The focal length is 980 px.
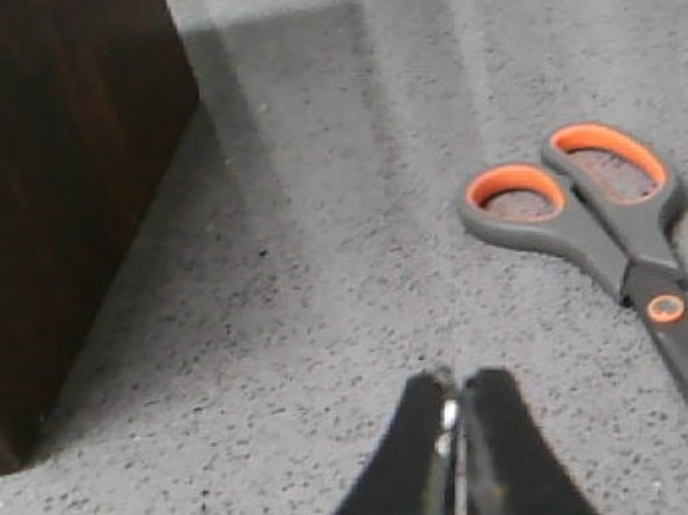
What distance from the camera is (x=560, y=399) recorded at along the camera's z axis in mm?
288

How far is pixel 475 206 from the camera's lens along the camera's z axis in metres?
0.368

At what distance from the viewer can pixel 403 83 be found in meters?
0.486

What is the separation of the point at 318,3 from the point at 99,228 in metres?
0.271

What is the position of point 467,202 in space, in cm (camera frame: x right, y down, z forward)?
(4.6, -2.1, 36.6)

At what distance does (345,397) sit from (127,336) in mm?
95

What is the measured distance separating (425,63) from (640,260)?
21.9 cm

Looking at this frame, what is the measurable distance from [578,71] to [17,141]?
0.249m

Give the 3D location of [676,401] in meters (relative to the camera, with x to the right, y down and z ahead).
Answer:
(0.094, 0.041, 0.274)

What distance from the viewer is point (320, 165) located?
0.436m

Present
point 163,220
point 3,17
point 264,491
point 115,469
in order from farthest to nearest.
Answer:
point 163,220
point 3,17
point 115,469
point 264,491

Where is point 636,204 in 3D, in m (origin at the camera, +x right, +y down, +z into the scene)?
(0.102, -0.018, 0.336)

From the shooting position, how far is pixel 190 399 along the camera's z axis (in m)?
0.331

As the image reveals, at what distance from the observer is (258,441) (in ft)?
1.009

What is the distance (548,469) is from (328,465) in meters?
0.209

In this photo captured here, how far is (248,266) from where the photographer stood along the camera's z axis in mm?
385

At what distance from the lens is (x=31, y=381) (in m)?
0.332

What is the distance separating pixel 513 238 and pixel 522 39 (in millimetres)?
184

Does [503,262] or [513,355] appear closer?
[513,355]

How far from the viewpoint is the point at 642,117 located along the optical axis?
402 millimetres

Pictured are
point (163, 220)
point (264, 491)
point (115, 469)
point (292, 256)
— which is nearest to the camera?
point (264, 491)

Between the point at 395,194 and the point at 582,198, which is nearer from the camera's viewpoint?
the point at 582,198

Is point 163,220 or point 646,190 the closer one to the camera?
point 646,190
